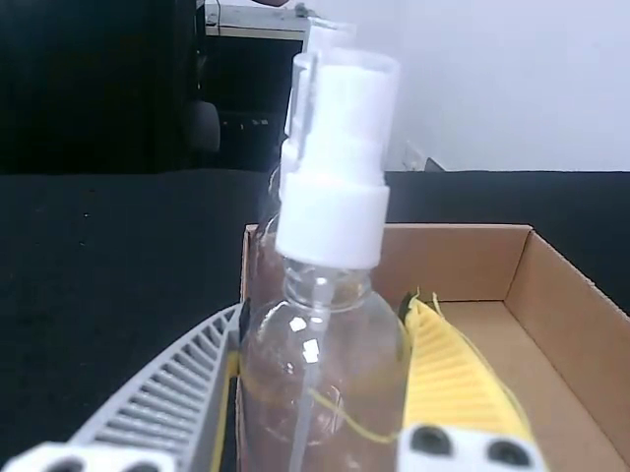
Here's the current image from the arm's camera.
Between the spot at (554, 69) and the spot at (472, 165), the one more in the foreground is the spot at (554, 69).
The Euclidean distance from the spot at (624, 152) to the spot at (579, 327) measures 68.0 centimetres.
The spot at (394, 286) lies at roughly 25.8 centimetres from the camera.
Between the spot at (421, 122) and the spot at (579, 327), the one that lies farther from the camera is the spot at (421, 122).
Going straight from the spot at (421, 122) to the spot at (464, 150) covers 27.0 centimetres.
